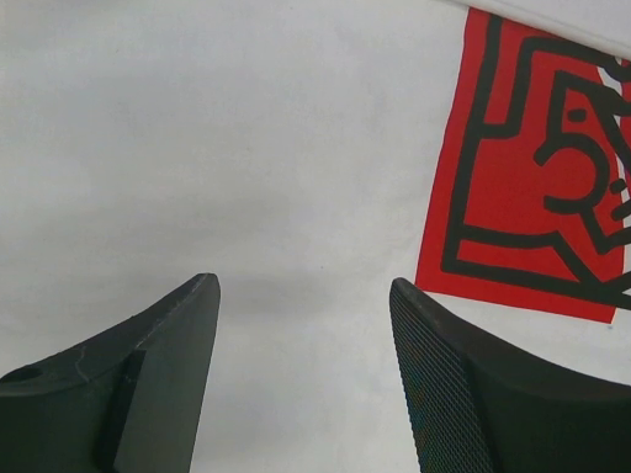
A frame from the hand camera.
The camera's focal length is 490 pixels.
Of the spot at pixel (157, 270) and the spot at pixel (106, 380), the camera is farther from the spot at pixel (157, 270).
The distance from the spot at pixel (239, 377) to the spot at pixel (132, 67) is 5.8 inches.
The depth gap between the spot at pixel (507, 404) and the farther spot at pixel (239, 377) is 6.2 inches.
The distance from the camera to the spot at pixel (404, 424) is 9.1 inches.
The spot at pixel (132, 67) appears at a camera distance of 8.1 inches.
